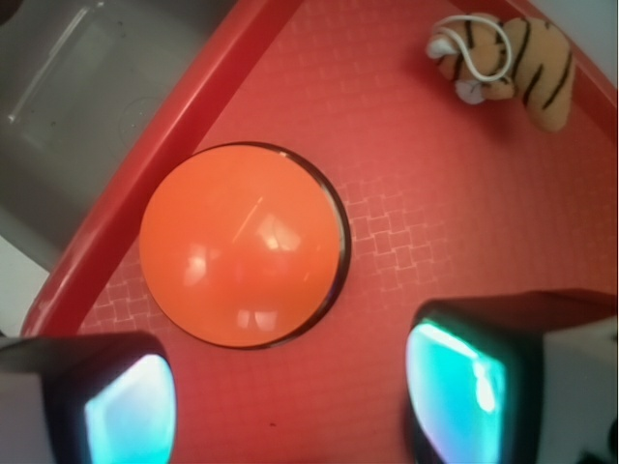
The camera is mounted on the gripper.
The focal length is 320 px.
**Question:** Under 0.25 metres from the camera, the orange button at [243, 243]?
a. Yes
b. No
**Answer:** a

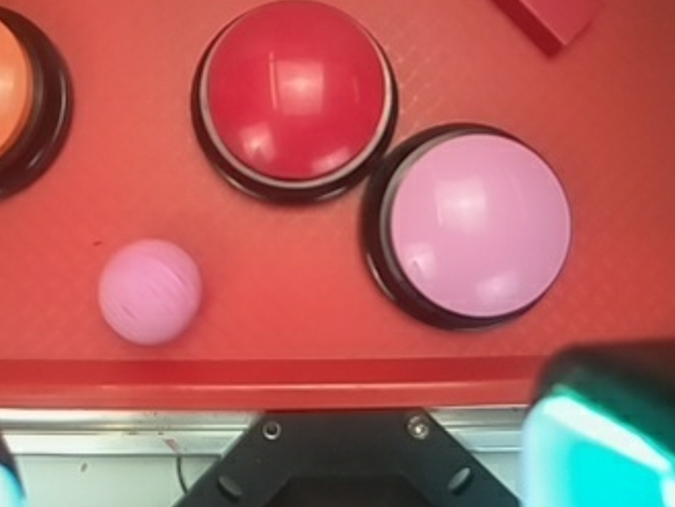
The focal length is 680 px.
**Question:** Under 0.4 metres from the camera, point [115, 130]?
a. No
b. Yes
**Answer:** b

